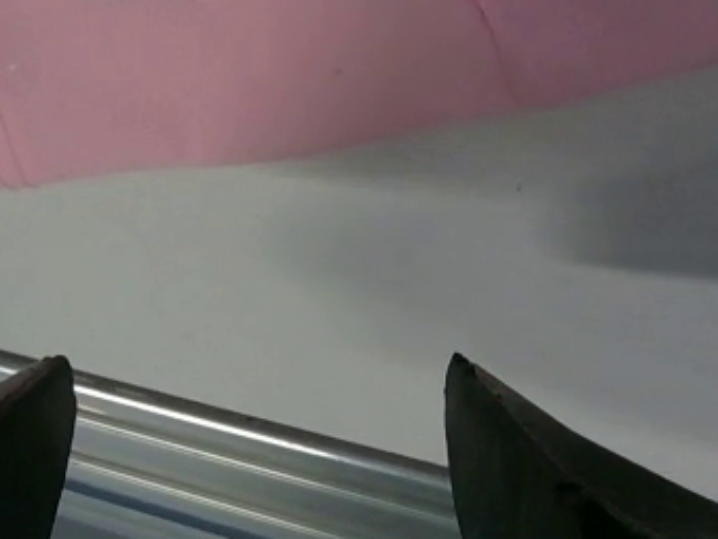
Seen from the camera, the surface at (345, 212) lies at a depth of 0.176 metres.
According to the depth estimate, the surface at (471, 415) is 0.128 metres from the camera.
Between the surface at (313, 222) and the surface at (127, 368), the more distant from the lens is the surface at (127, 368).
